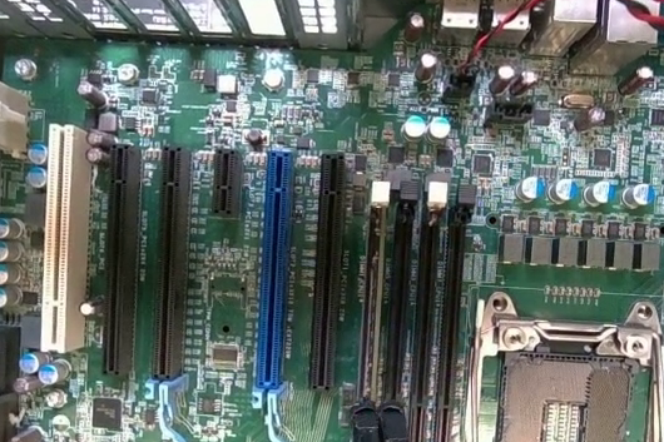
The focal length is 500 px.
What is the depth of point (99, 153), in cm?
18.5
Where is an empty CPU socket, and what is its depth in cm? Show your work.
Location: (564, 415)
Edge pixels: (502, 417), (625, 428)
Apparent span = √((625 - 502)² + (428 - 417)²) = 123 px
Physical span ≈ 4.7 cm
Depth = focal length × physical span / apparent span = 500 × 4.7 / 123 = 19.1 cm
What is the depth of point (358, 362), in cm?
19.4
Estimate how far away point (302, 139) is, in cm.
19.2
